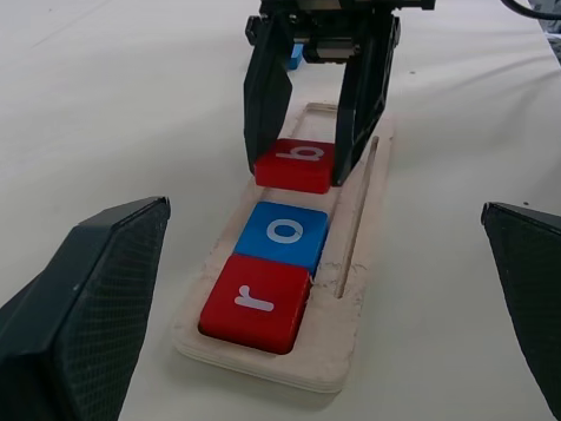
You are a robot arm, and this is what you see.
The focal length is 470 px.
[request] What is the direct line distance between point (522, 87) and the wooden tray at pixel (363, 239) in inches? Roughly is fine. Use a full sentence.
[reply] distance from point (522, 87) to the wooden tray at pixel (363, 239) is roughly 8 inches
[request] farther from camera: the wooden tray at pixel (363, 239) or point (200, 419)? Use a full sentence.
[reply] Comparing point (200, 419) and the wooden tray at pixel (363, 239), the more distant object is the wooden tray at pixel (363, 239).
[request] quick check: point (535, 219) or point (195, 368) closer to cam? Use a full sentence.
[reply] Comparing point (535, 219) with point (195, 368), the nearer to the camera is point (535, 219).
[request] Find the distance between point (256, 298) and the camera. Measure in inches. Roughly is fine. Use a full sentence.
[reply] The z-distance from the camera to point (256, 298) is 7 inches.
